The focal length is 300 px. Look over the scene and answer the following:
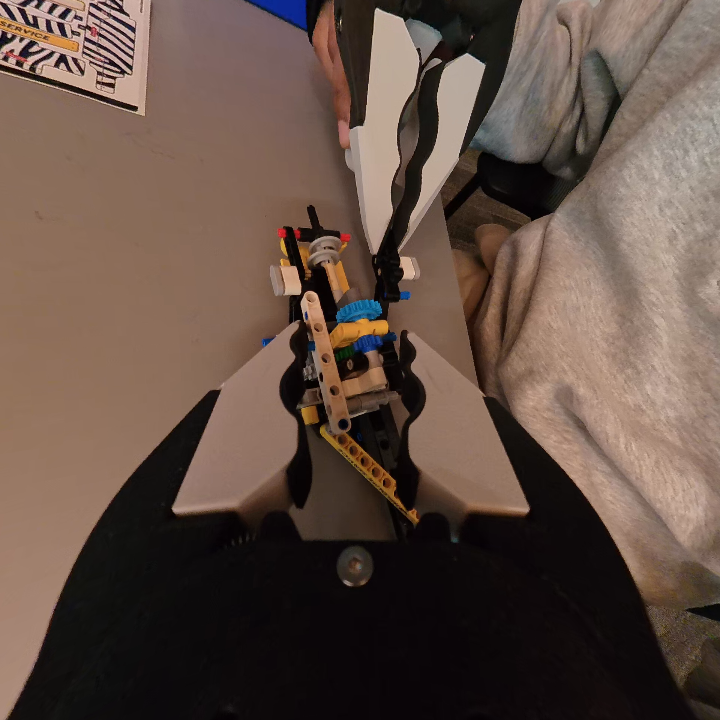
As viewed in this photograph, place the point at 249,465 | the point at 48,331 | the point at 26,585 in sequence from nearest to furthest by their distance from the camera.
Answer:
the point at 249,465
the point at 26,585
the point at 48,331

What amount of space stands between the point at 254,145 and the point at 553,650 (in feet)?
0.902

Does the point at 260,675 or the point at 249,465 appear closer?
the point at 260,675

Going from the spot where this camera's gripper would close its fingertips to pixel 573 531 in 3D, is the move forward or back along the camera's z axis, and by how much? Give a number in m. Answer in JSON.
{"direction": "back", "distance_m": 0.094}

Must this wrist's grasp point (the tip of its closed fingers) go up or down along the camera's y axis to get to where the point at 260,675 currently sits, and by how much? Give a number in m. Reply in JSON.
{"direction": "down", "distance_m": 0.056}

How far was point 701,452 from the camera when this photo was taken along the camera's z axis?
0.605 feet

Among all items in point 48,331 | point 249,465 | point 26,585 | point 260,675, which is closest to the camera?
point 260,675

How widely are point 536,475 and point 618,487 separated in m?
0.195

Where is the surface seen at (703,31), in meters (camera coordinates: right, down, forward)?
(0.227, -0.217, 0.200)

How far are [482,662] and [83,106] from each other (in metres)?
0.281

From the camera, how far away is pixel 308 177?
0.742ft

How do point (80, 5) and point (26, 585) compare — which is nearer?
point (26, 585)

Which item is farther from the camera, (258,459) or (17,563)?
(17,563)

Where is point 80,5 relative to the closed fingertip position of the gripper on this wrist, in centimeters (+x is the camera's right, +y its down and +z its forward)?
(-17.1, -20.3, 3.3)

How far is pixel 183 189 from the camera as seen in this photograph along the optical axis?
0.180 meters

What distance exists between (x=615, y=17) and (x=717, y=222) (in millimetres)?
206

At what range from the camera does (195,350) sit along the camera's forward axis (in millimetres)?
157

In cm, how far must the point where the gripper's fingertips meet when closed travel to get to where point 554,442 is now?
15.6

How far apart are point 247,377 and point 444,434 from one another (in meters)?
0.064

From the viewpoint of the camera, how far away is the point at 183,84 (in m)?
0.202

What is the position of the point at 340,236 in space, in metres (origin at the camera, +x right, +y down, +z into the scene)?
(-0.011, -0.069, 0.168)

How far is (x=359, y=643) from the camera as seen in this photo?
42 mm

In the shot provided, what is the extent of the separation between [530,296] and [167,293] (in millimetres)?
252

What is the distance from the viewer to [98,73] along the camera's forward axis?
178 millimetres

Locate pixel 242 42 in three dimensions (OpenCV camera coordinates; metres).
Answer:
(-0.092, -0.248, 0.237)

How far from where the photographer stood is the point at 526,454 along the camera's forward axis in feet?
0.243

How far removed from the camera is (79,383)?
132mm
